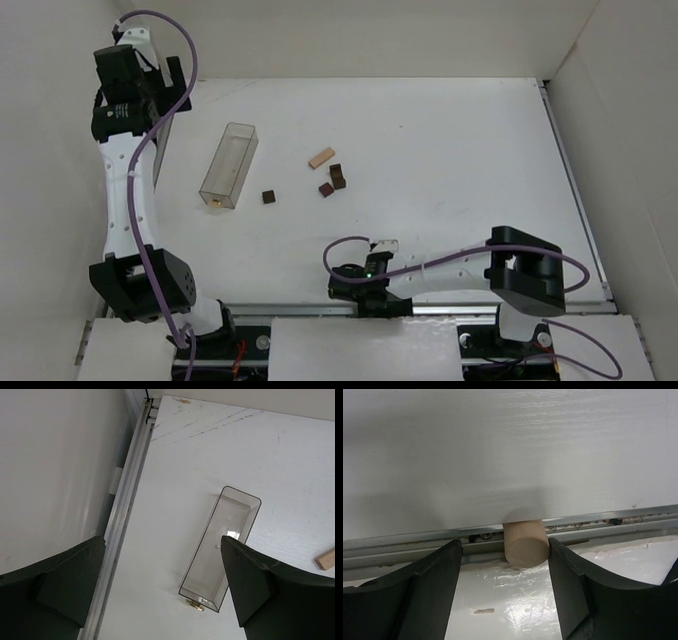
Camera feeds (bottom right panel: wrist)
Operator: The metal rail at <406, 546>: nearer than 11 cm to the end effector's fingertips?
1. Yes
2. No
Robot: 1.
